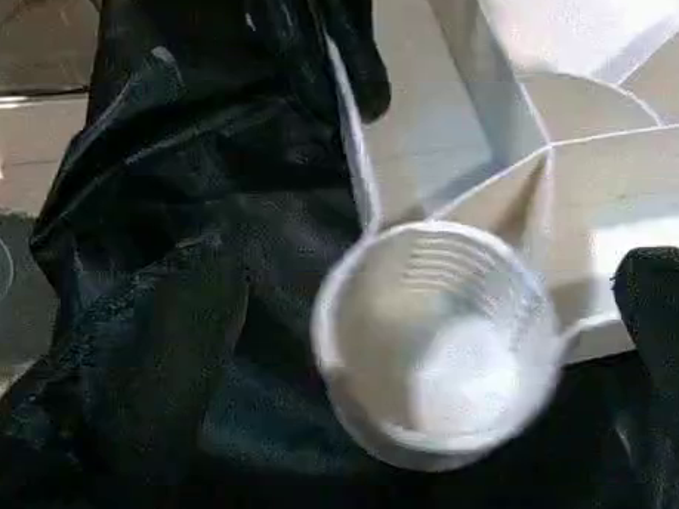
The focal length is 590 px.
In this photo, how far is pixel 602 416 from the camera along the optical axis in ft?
0.479

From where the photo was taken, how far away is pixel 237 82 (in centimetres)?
20.3

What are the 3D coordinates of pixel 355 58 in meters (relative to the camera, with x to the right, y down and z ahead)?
(0.006, -0.068, 0.199)

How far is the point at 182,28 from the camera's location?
0.714ft

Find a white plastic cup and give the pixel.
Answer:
(426, 364)

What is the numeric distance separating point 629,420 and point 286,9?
0.172m

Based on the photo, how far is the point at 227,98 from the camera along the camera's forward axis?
199mm

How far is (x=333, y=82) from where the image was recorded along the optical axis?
0.197 m

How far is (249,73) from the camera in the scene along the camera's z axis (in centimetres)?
20.6

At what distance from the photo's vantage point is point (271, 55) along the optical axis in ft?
0.683

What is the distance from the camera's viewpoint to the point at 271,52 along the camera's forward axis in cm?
20.8

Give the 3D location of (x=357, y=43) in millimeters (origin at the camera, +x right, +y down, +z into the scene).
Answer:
(6, -74, 201)
